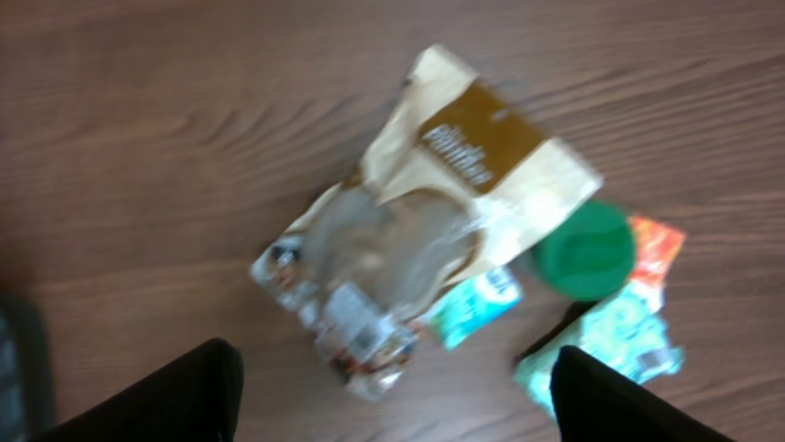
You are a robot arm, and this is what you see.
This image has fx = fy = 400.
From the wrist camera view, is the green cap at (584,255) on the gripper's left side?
No.
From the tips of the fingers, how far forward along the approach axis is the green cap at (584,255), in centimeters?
Around 14.9 centimeters.
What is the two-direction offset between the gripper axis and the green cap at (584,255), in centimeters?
12.3 centimeters right, 6.0 centimeters down.
